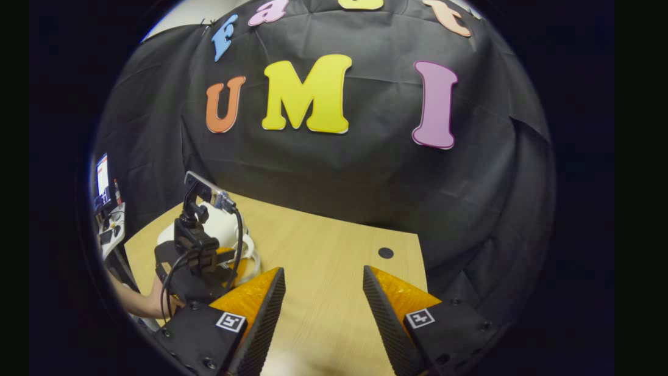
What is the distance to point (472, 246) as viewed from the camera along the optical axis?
0.700 m

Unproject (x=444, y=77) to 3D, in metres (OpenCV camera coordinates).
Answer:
(0.378, -0.430, 0.505)

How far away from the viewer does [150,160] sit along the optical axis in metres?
0.769

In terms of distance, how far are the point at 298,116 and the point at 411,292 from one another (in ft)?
2.433

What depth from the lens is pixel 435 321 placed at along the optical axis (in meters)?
0.062

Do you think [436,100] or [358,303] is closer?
[358,303]

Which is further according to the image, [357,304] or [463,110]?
[463,110]

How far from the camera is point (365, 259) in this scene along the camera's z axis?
0.585 meters

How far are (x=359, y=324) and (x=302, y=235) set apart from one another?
0.410 meters

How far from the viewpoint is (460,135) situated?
1.880ft

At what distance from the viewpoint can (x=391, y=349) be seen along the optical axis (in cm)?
6.6

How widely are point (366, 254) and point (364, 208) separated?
214 mm

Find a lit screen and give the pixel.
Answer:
(102, 184)

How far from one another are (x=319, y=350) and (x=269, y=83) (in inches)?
39.51

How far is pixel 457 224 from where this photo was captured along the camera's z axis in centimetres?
68.6

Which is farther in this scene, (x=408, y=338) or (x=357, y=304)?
(x=357, y=304)

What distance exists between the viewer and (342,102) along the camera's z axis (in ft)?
2.108

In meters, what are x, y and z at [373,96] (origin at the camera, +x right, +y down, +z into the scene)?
(0.137, -0.351, 0.603)
